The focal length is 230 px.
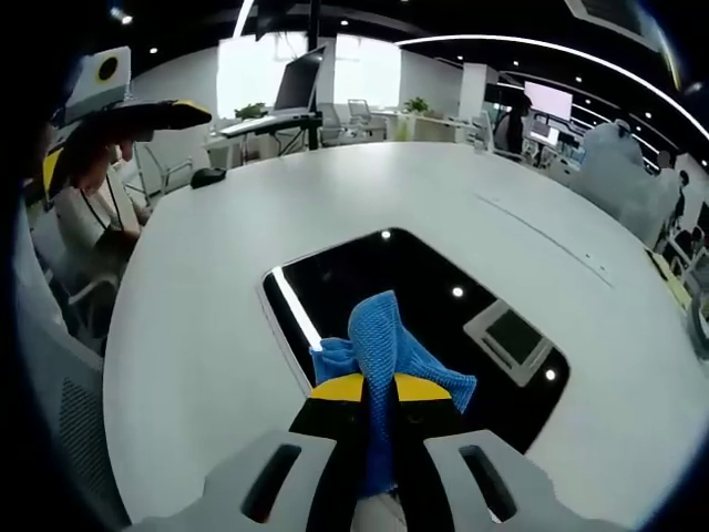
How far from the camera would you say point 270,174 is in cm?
44.0

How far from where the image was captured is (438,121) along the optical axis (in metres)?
3.020

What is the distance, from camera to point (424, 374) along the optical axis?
4.32 inches

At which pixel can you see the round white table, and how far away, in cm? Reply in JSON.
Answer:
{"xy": [188, 287], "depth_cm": 18.4}

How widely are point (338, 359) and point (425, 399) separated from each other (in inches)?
2.45

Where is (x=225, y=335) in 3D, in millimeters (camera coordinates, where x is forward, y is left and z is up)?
(150, 109, -48)

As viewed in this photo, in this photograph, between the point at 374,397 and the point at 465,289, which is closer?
the point at 374,397

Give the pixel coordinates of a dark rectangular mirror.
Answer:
(421, 309)

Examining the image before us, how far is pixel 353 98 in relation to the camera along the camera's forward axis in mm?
3853

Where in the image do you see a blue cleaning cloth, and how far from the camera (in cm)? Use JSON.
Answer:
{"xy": [382, 350], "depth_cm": 11.3}

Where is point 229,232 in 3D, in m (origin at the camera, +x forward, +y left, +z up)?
(0.261, 0.179, 0.051)

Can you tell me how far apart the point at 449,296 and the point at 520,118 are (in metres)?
2.257

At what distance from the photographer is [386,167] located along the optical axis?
468 millimetres

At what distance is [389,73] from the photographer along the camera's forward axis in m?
3.780

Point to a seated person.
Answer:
(95, 222)

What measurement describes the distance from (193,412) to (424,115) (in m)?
4.375

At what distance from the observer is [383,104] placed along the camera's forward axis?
13.715ft

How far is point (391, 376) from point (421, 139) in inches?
160.55

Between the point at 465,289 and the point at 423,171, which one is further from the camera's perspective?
the point at 423,171

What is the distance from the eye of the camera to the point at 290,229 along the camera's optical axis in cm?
26.3

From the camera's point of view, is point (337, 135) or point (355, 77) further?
point (355, 77)
